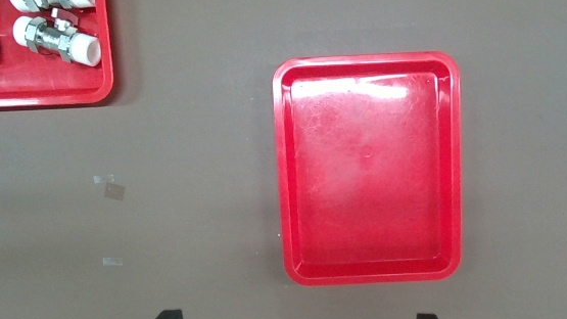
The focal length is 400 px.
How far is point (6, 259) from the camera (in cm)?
62.3
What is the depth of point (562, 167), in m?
0.60
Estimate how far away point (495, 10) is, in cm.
57.0
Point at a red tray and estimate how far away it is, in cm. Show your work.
Location: (369, 127)
Edge pixels: (364, 55), (376, 281)
Size in pixels = √((376 - 364)² + (281 - 55)²) = 226 px
Real size ≈ 32.9 cm
Depth = focal length × real size / size in pixels = 400 × 32.9 / 226 = 58.2 cm
